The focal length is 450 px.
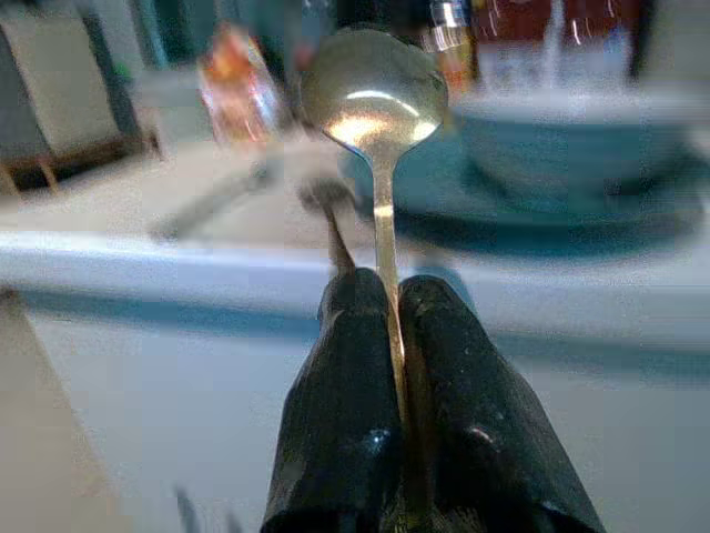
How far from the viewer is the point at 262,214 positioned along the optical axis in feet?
1.154

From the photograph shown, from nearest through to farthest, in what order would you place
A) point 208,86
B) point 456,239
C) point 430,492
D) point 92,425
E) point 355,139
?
point 430,492 → point 355,139 → point 456,239 → point 92,425 → point 208,86

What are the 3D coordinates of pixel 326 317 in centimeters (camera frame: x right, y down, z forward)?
(-0.6, 1.0, 8.2)

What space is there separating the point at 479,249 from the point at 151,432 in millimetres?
357

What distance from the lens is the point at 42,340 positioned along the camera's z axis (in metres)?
0.408

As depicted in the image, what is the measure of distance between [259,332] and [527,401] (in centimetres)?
26.4

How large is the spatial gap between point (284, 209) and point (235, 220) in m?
0.039

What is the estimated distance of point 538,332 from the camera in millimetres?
230

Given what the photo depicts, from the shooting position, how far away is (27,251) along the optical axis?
336 millimetres

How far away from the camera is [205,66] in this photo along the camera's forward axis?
60.6cm

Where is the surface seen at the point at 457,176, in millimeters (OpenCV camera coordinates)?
(79, -68, 356)

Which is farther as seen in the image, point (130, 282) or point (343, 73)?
point (130, 282)

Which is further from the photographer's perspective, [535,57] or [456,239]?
[535,57]

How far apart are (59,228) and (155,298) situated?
130 mm

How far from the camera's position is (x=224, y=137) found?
62.8cm

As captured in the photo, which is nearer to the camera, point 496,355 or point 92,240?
point 496,355

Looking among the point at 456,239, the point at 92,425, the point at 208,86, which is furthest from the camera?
the point at 208,86

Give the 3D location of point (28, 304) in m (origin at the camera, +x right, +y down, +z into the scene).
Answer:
(-0.282, 0.036, 0.385)

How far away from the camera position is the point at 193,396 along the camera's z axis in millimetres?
374

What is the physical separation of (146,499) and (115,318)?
25.9 cm

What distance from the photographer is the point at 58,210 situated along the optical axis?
0.423 m

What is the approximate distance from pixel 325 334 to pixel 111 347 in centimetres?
36.7

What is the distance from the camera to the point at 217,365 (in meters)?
0.343
